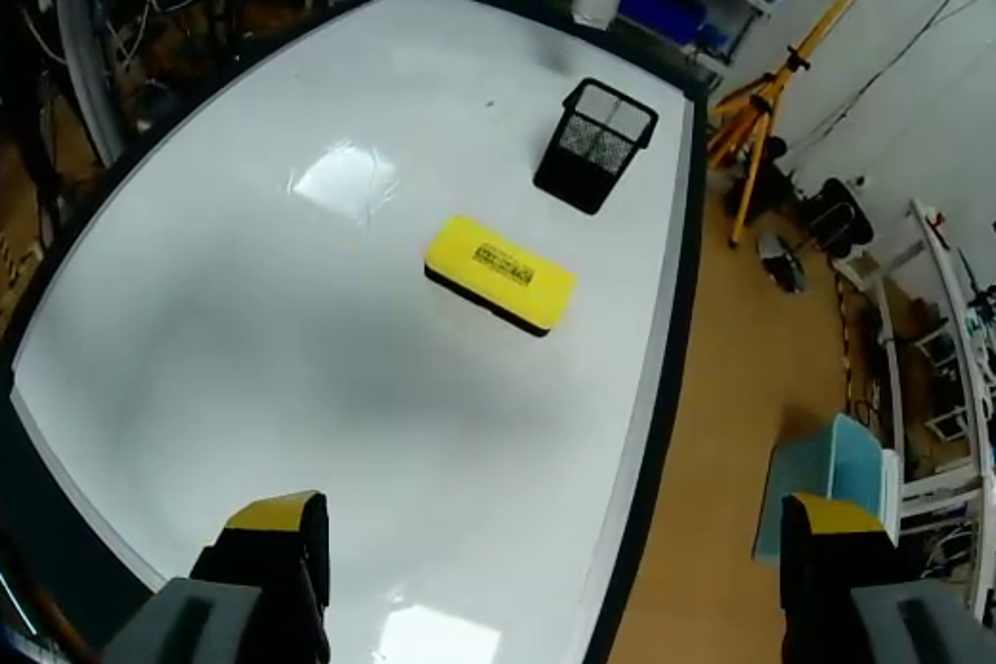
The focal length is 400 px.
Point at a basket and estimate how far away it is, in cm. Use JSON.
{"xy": [603, 131], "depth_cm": 30.1}
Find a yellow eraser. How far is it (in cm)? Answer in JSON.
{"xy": [475, 261], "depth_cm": 29.0}
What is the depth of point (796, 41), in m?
1.49
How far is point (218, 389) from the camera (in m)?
0.20
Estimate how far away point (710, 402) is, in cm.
131.5
